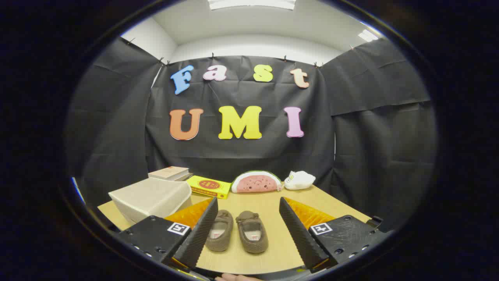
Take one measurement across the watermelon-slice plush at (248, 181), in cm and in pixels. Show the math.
Actual span ≈ 27.6 cm
Opposite edges: (232, 183), (280, 180)
Apparent span = √((280 - 232)² + (183 - 180)²) = 48 px
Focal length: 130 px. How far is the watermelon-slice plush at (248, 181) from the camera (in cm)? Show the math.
Depth = focal length × actual span / apparent span = 130 × 27.6 / 48 = 74.8 cm
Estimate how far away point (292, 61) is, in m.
1.083
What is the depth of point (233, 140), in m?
1.025
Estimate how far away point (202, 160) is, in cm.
99.2
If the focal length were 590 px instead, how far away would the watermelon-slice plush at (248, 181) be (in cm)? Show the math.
Depth = focal length × actual span / apparent span = 590 × 27.6 / 48 = 339.2 cm
